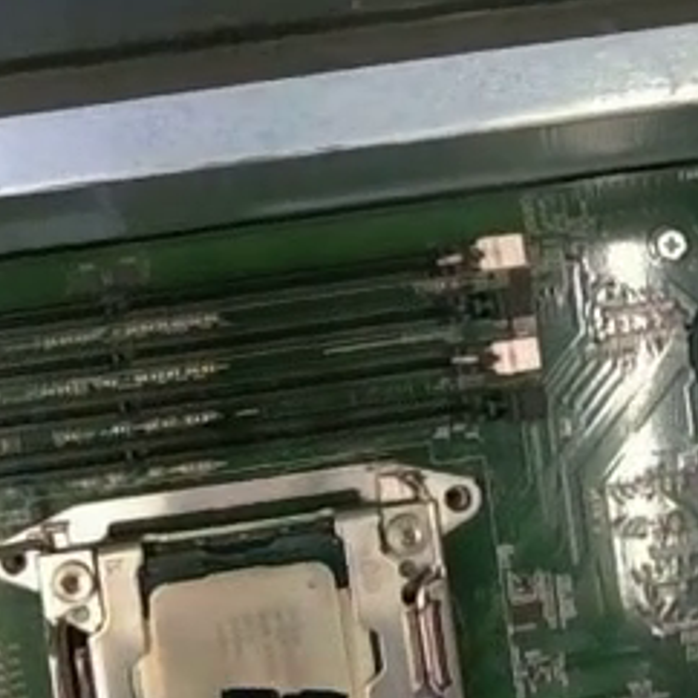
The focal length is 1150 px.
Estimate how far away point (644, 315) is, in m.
0.242
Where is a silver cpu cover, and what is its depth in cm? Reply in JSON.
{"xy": [286, 584], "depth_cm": 23.2}
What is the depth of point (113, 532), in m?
0.237
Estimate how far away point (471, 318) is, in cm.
23.5
